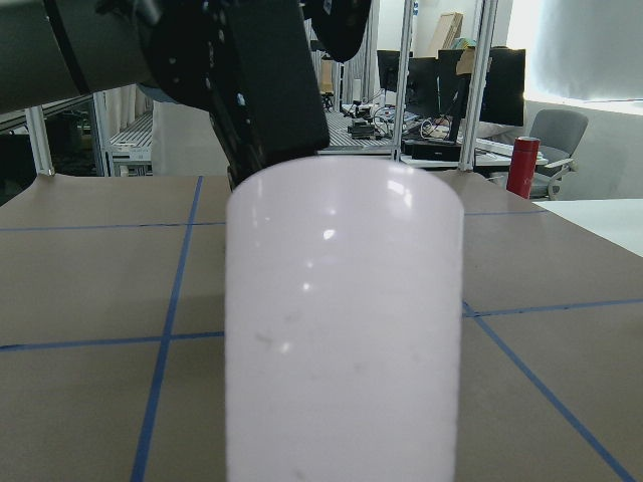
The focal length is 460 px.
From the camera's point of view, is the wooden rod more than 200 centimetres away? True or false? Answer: Not in view.
Can you see a red bottle? True or false? Answer: True.
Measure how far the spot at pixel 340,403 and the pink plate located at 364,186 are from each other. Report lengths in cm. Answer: Not found.
